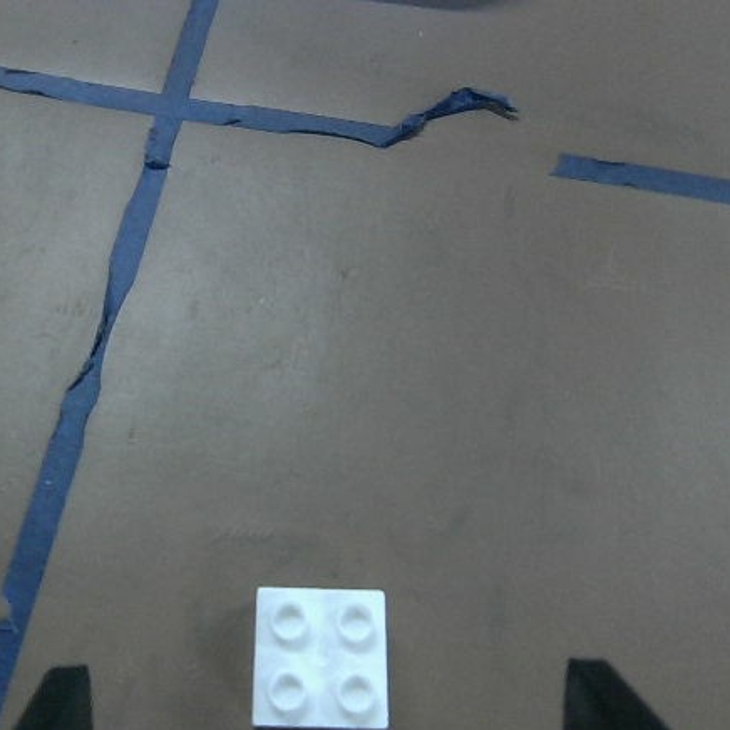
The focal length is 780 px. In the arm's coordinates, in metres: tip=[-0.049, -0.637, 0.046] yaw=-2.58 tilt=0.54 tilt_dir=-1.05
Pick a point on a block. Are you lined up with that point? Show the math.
Block: at (320, 637)
Going straight down, the gripper lands at: (315, 691)
Error right in the image ≈ 0.002 m
Error up in the image ≈ 0.012 m
Image right, in the arm's axes = (cos(yaw), sin(yaw)) = (cos(-2.58), sin(-2.58)) = (-0.846, -0.533)
Image up, in the arm's axes = (-sin(yaw), cos(yaw)) = (0.533, -0.846)
Move = error right × image right + error up × image up = 0.002 × (-0.846, -0.533) + 0.012 × (0.533, -0.846) = (0.005, -0.011) m
New position = tip + move = (-0.049, -0.637) + (0.005, -0.011) = (-0.044, -0.648) m
Length of the move = √(0.005² + (-0.011)²) = 0.012 m
Lined up (within 0.02 m)? 0.012 < 0.02, so yes
